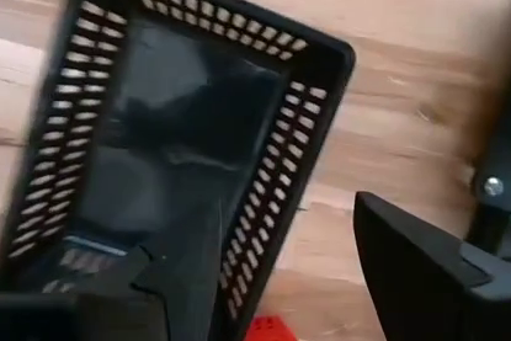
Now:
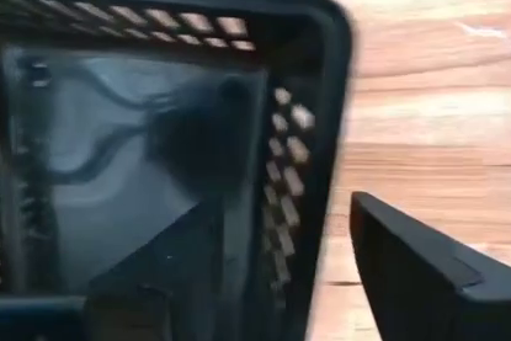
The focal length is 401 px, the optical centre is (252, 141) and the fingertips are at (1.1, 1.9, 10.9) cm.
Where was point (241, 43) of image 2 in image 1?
[286, 54]
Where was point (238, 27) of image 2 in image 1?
[300, 46]
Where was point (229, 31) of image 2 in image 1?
[293, 47]
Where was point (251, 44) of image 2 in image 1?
[290, 56]
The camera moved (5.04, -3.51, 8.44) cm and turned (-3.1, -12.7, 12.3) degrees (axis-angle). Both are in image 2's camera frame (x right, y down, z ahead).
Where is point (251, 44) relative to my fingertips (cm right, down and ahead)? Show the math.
Match in image 1: (290, 56)
Lens distortion: small
With the camera's turn undone = (290, 56) rotated by (3.1, 12.7, -12.3) degrees = (361, 13)
Parallax in x = 361 − 251 = 110 px
Pixels from centre = 361 − 252 = 109 px
Depth = (focal length × move right − pixels from centre × move ahead) ÷ parallax = (401 × 5.04 − 109 × 8.44) ÷ 110 = (2021.04 − 919.96) ÷ 110 = 1101.08 ÷ 110 = 10.0 cm
Right of the camera = (x − centre x) × depth ÷ focal length = (251 − 252) × 10.0 ÷ 401 = 0.0 cm
Down from the camera = (y − centre y) × depth ÷ focal length = (44 − 141) × 10.0 ÷ 401 = -2.4 cm
Offset = (right, down, depth) − fingertips = (0.0, -2.4, 10.0) − (1.1, 1.9, 10.9) = (-1.1, -4.3, -0.9) cm
Between the fingers? no
